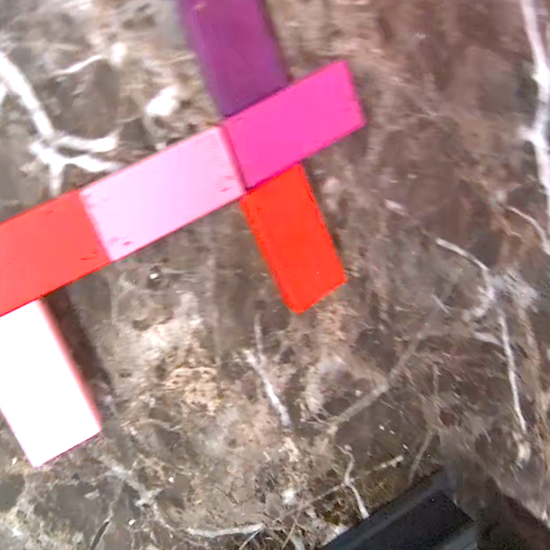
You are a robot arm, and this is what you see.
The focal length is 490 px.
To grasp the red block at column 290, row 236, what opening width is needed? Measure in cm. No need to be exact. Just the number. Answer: 3
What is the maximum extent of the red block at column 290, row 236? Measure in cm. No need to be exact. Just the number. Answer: 6
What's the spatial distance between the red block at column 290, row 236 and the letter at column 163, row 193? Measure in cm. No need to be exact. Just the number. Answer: 6
